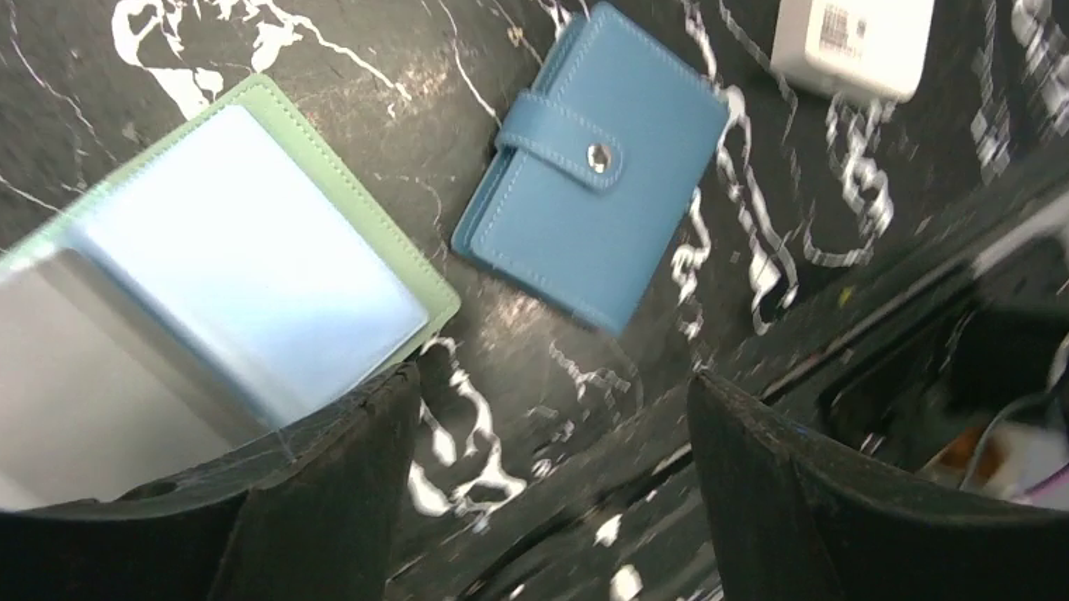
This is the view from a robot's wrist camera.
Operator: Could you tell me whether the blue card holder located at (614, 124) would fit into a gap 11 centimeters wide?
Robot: Yep.
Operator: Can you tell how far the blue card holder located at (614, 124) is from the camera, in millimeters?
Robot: 226
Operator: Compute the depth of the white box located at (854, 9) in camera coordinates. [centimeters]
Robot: 26.5
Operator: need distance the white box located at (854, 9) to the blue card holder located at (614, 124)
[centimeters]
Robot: 13.3
